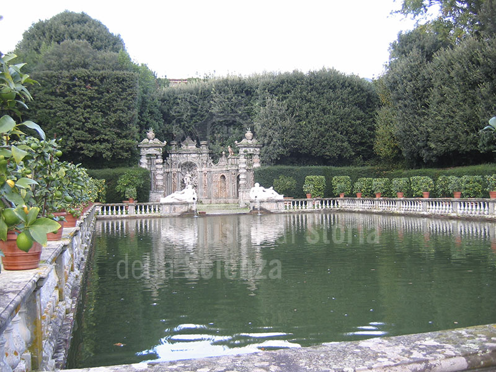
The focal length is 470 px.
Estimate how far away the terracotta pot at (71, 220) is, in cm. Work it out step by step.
Opposite edges: (69, 212), (69, 227)
Actual size ≈ 26.7 cm
Size in the image = 227 - 212 = 15 px
Depth = focal length × actual size / size in the image = 470 × 26.7 / 15 = 836.6 cm
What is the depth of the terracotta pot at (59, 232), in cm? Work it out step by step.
Opposite edges: (59, 212), (53, 240)
Actual size ≈ 37.9 cm
Size in the image = √((59 - 53)² + (240 - 212)²) = 29 px
Depth = focal length × actual size / size in the image = 470 × 37.9 / 29 = 614.2 cm
